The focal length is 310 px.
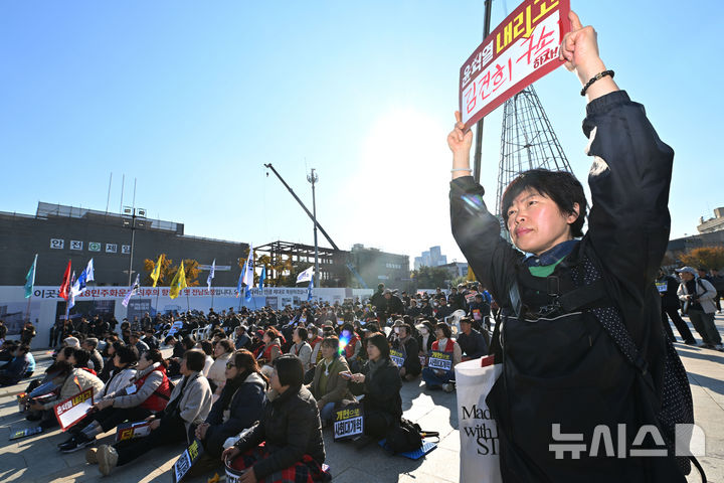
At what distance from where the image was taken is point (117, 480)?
4055 mm

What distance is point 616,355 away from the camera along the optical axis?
1002 millimetres

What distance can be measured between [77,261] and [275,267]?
2499 cm

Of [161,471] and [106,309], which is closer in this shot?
[161,471]

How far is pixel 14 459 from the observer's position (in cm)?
485

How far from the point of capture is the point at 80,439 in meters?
5.05

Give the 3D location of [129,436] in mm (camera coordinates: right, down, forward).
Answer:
(-3369, 2816, 4543)

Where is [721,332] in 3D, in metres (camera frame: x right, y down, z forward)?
(10.97, 2.78, 9.58)

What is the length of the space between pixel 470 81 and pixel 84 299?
21.5 meters

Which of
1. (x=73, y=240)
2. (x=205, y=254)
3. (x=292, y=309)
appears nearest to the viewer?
(x=292, y=309)

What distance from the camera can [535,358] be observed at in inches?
43.8

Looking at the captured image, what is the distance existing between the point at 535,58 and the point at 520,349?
1751 mm

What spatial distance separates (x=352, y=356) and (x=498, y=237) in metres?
7.70

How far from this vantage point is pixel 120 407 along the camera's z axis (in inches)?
198

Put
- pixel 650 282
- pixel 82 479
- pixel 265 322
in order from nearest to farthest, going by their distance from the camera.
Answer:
pixel 650 282 → pixel 82 479 → pixel 265 322

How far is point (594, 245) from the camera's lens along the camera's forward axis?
1.10 meters

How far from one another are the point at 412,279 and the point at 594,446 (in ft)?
245

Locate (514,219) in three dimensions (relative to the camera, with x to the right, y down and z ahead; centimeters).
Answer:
(67, -9, 138)

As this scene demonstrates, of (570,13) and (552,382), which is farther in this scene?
(570,13)

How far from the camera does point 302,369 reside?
3434 millimetres

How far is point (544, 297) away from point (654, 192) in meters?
0.46

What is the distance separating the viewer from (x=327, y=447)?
455cm

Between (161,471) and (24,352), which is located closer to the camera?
(161,471)
